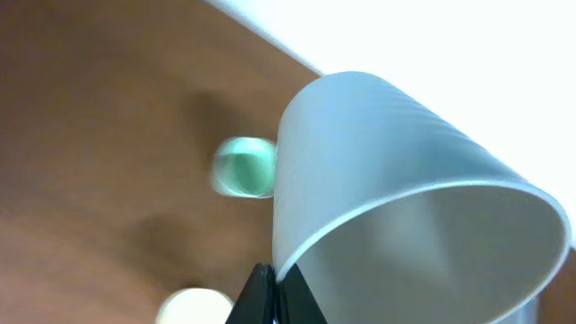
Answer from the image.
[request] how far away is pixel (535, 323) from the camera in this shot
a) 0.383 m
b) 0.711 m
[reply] b
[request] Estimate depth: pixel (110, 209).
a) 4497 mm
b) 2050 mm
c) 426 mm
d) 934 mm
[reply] c
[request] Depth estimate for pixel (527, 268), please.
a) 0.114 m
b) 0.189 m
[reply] a
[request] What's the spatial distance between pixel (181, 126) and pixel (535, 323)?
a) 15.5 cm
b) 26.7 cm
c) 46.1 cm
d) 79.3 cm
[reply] d
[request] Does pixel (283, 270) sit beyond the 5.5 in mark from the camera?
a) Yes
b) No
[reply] b
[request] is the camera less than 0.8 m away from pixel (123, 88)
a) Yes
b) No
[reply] a
